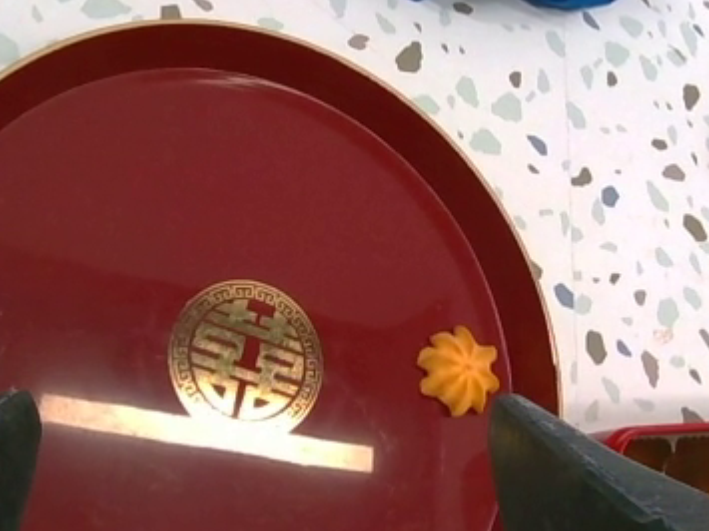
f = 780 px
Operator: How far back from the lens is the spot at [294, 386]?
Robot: 0.339 m.
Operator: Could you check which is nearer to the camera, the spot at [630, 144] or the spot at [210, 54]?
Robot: The spot at [210, 54].
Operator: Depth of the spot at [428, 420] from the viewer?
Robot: 0.366 m.
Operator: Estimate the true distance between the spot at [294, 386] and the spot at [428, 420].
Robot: 0.069 m.
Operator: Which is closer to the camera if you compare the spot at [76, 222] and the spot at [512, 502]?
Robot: The spot at [512, 502].
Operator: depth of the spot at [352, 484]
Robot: 0.338 m.
